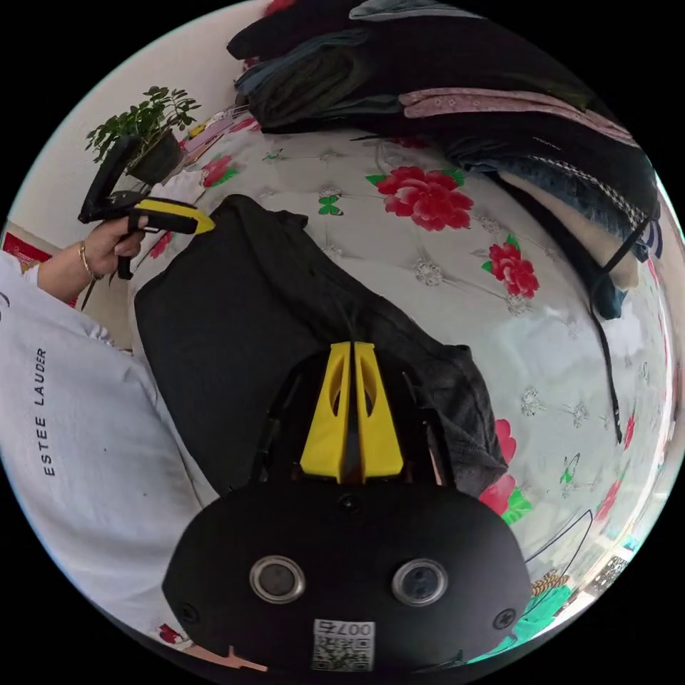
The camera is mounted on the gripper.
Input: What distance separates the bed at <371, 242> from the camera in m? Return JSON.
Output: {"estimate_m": 0.206}
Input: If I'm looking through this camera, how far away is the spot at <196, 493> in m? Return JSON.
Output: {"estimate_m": 0.184}
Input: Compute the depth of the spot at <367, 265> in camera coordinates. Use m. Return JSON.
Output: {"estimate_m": 0.202}
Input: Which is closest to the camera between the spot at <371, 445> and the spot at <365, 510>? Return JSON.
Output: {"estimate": "spot at <365, 510>"}
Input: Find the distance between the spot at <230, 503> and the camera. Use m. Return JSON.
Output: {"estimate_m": 0.042}
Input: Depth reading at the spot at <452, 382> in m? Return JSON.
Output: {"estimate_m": 0.159}
